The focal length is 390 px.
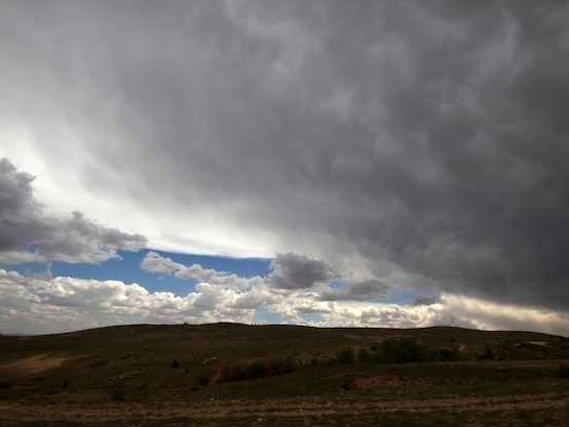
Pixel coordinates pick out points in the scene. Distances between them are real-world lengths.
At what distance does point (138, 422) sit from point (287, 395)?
1196cm

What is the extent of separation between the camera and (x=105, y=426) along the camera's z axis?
2472 cm

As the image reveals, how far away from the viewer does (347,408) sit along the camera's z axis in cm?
2397

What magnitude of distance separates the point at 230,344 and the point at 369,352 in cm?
3122

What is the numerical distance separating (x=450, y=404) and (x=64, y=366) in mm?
63781

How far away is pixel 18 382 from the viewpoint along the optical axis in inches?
2127

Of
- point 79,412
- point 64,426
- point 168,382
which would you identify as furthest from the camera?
point 168,382

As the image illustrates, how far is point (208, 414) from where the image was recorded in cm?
2558

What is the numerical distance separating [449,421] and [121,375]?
49.6m

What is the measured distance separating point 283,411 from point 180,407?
9.76 metres

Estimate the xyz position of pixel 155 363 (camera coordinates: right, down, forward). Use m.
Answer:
(-20.53, 23.96, 62.02)

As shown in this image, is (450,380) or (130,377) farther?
(130,377)

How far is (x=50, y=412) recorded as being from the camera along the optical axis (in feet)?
104

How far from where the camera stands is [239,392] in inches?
1410

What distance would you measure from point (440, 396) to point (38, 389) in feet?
155

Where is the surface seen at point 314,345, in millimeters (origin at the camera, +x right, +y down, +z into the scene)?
(5614, 24446, 70597)

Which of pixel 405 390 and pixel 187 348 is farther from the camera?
pixel 187 348

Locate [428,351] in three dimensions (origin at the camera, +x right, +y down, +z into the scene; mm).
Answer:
(19189, 18542, 50688)

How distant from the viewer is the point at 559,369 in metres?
32.8

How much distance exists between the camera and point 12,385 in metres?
51.6

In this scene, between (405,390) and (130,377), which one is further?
(130,377)

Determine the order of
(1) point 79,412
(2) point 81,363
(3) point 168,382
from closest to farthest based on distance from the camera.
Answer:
(1) point 79,412 < (3) point 168,382 < (2) point 81,363

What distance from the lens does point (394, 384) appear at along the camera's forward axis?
111 feet
